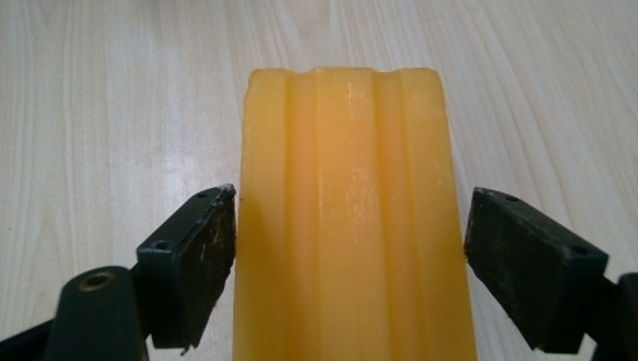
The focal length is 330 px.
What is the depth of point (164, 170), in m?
0.197
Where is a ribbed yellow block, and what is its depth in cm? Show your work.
Pixel: (351, 283)
Opposite edges: (240, 214), (456, 214)
Apparent size = 456 - 240 = 216 px
True size: about 6.4 cm
Depth = focal length * true size / apparent size = 330 * 6.4 / 216 = 9.8 cm
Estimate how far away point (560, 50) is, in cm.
21.9
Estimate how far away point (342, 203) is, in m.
0.111
